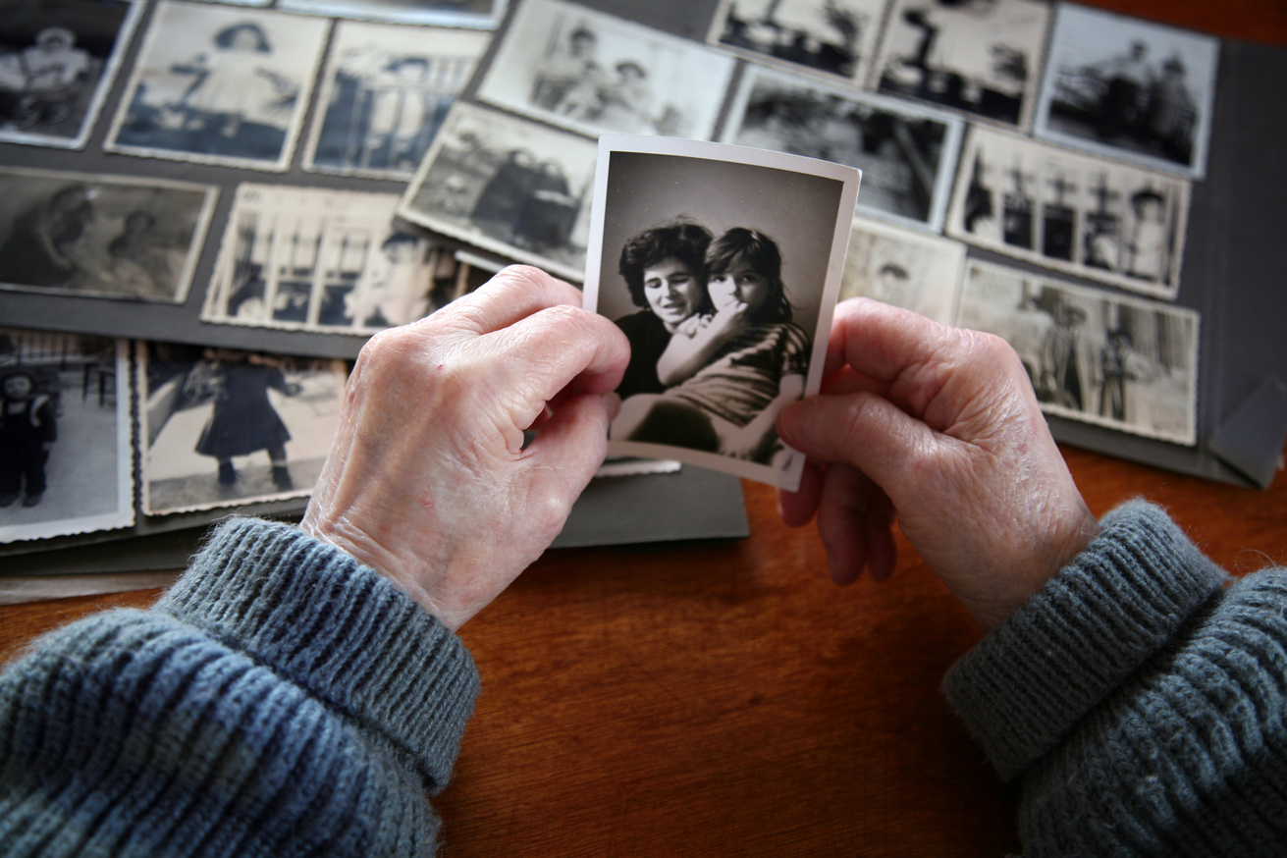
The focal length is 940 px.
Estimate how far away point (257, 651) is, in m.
0.23
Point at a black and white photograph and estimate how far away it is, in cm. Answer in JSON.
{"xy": [716, 294], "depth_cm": 29.1}
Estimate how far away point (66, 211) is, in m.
0.36
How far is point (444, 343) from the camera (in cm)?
25.6
